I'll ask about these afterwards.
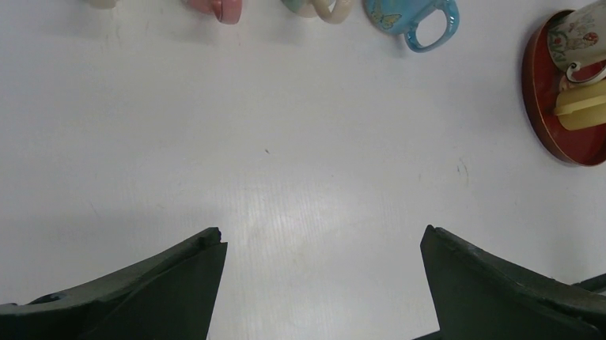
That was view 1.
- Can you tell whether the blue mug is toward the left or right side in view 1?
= right
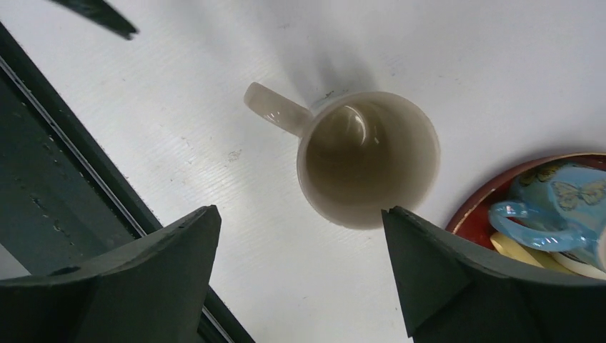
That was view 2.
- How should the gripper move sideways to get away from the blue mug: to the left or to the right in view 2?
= left
